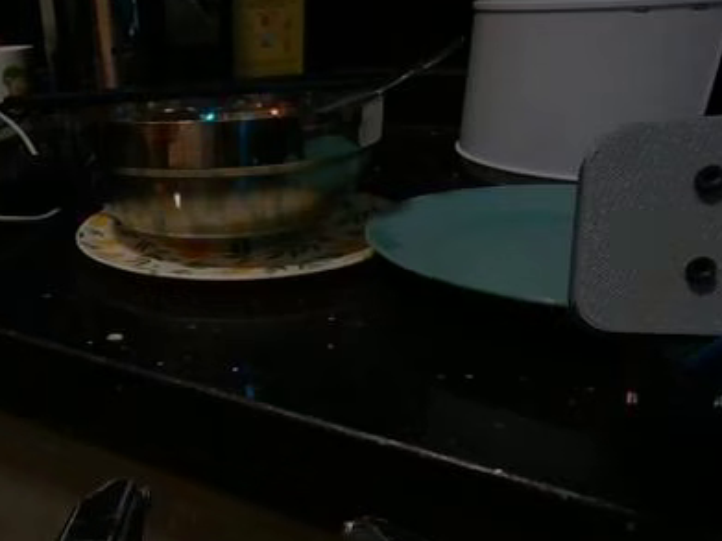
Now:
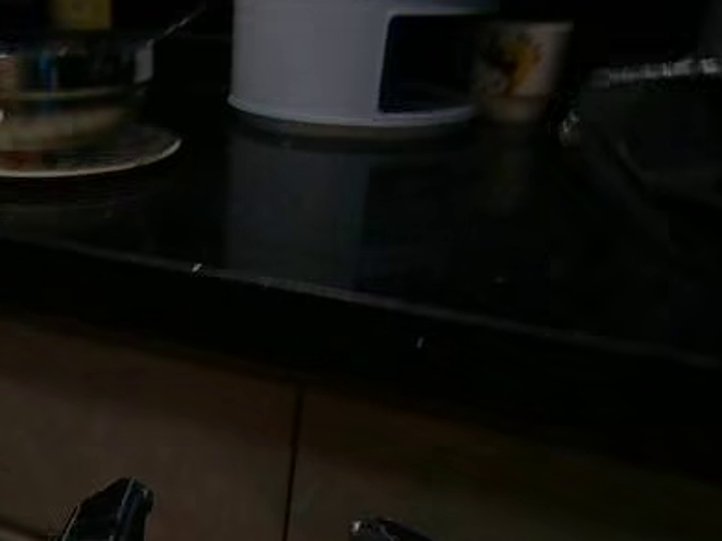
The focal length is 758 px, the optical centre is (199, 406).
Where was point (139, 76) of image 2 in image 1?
[366, 138]
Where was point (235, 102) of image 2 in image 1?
[465, 151]
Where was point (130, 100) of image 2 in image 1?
[348, 169]
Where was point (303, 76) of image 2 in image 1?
[574, 122]
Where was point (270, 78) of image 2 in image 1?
[523, 125]
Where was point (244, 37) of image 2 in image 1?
[486, 73]
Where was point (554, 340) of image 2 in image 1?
out of view
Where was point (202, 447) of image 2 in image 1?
out of view
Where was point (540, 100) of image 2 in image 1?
out of view
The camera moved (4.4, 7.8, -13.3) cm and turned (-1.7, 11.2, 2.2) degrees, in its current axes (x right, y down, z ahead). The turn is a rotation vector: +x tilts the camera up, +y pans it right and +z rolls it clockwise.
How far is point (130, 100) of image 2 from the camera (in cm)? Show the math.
Match in image 1: (348, 169)
Lens distortion: small
Without the rotation = (348, 169) rotated by (1.7, -11.2, -2.2) degrees = (189, 146)
Disparity in x = 189 - 130 = 59 px
Pixels from centre = 189 - 199 = -10 px
Depth = (focal length * move right - pixels from centre * move ahead) / disparity = (758 * 4.4 - (-10) * (-13.3)) / 59 = (3335.2 - 133) / 59 = 3202.2 / 59 = 54.3 cm
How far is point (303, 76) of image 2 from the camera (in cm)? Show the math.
Match in image 1: (574, 122)
Lens distortion: small
Without the rotation = (574, 122) rotated by (1.7, -11.2, -2.2) degrees = (396, 107)
Disparity in x = 396 - 303 = 93 px
Pixels from centre = 396 - 199 = 197 px
Depth = (focal length * move right - pixels from centre * move ahead) / disparity = (758 * 4.4 - 197 * (-13.3)) / 93 = (3335.2 - (-2620.1)) / 93 = 5955.3 / 93 = 64.0 cm
